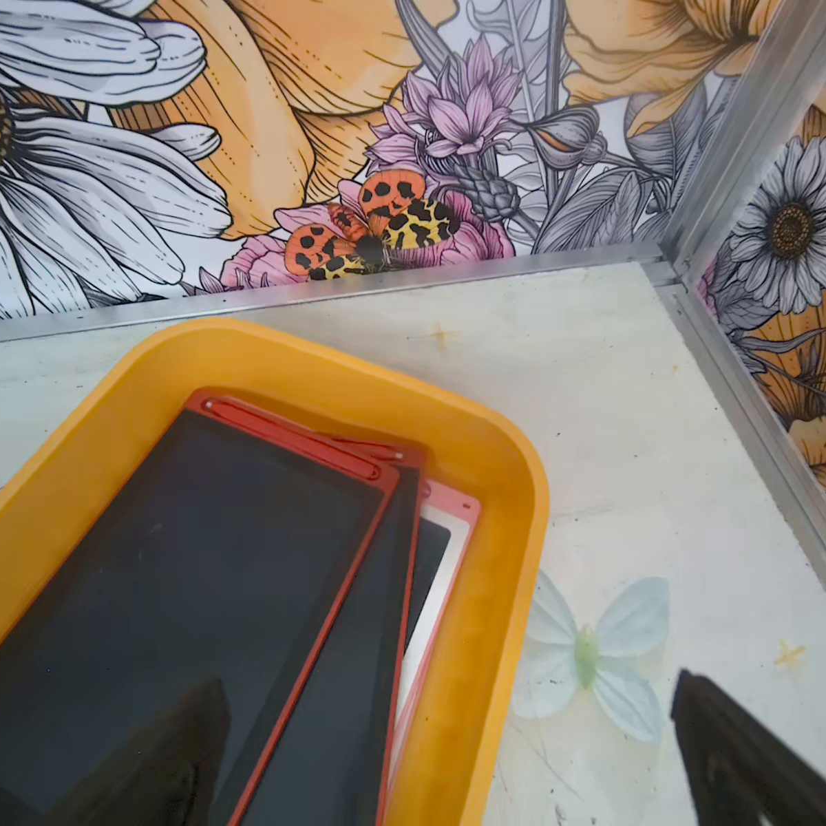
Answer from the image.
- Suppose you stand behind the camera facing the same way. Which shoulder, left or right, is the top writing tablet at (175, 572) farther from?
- Right.
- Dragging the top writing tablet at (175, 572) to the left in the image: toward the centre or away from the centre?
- Away from the centre.
